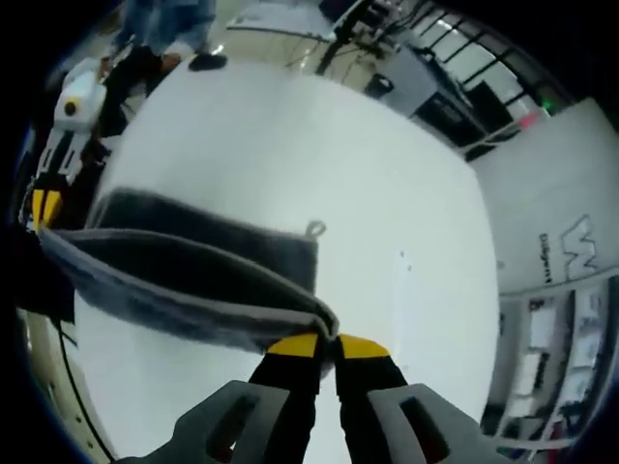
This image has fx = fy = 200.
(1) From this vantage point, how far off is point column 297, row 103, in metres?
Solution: 0.371
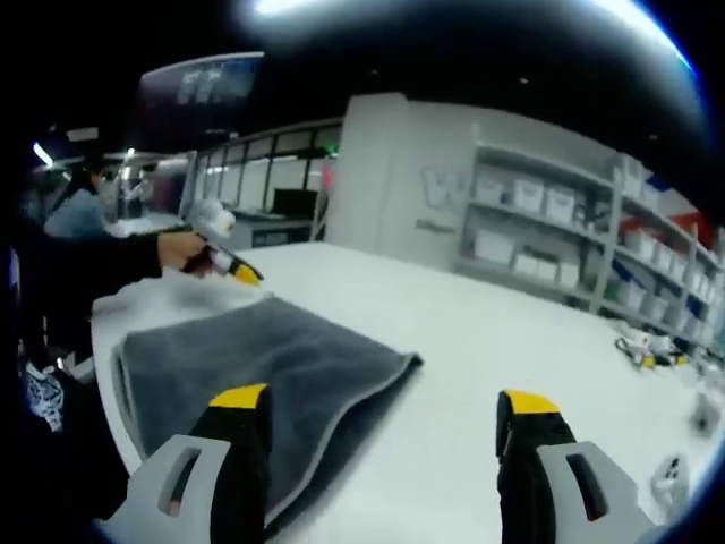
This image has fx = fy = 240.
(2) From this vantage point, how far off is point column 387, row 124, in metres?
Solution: 2.547
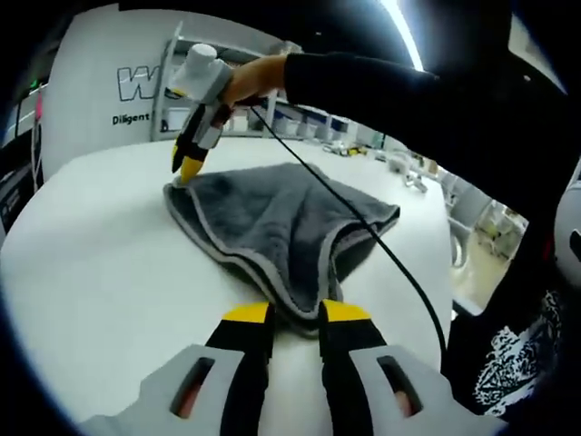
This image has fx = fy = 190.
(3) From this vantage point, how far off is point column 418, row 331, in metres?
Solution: 0.119
